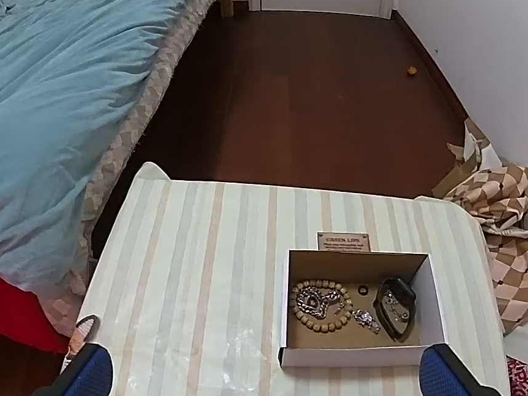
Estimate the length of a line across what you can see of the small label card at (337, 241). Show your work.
Real size: about 7.6 cm
Edge pixels: (317, 241), (369, 243)
Apparent size = sqrt((369 - 317)^2 + (243 - 241)^2) = 52 px
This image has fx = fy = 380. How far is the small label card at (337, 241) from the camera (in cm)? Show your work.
Depth = focal length * real size / apparent size = 380 * 7.6 / 52 = 55.5 cm
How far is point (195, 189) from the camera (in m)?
0.592
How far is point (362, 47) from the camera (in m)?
1.854
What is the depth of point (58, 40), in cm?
70.0
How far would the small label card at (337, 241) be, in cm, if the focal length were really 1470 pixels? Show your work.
Depth = focal length * real size / apparent size = 1470 * 7.6 / 52 = 214.8 cm
